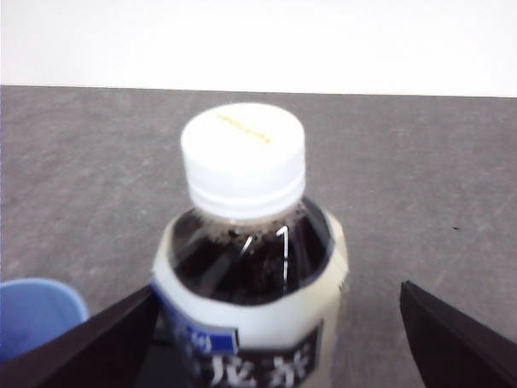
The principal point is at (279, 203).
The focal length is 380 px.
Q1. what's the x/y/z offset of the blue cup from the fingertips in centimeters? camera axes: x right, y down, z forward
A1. (-11.8, 2.2, 6.6)

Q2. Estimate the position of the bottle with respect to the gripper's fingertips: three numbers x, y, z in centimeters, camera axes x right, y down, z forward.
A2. (-0.9, -1.3, -2.3)

